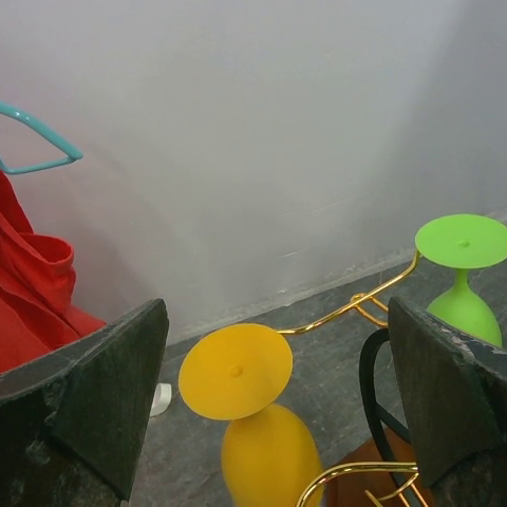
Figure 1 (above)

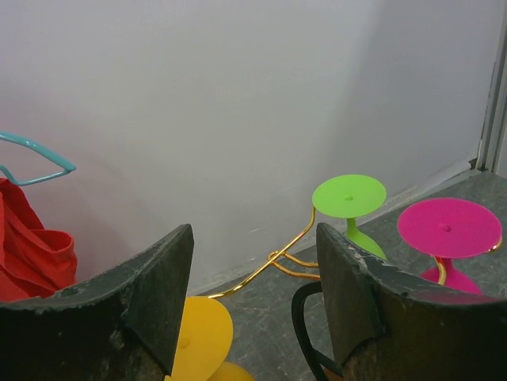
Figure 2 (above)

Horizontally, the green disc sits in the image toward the right.
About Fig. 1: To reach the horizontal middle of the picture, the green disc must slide left.
